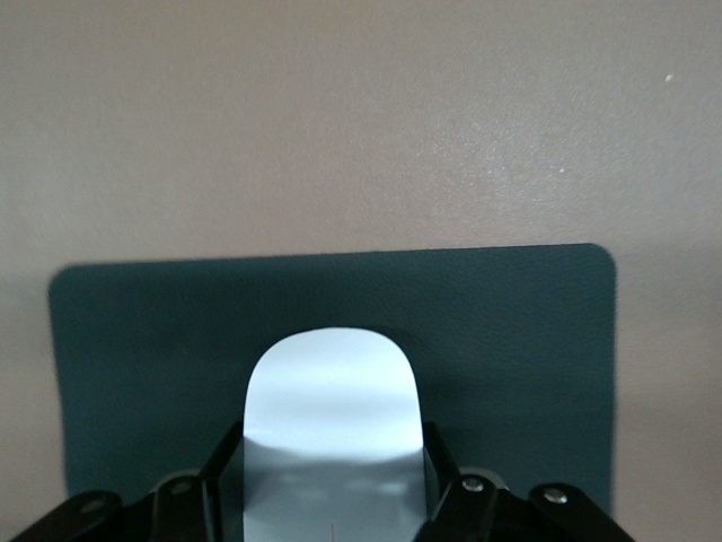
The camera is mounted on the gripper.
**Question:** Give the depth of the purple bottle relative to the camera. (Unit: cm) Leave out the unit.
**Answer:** not visible

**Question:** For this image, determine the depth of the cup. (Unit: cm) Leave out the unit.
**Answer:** not in this picture

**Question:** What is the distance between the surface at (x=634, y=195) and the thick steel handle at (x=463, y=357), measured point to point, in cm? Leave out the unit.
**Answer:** not in this picture

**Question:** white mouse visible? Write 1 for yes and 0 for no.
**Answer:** 1

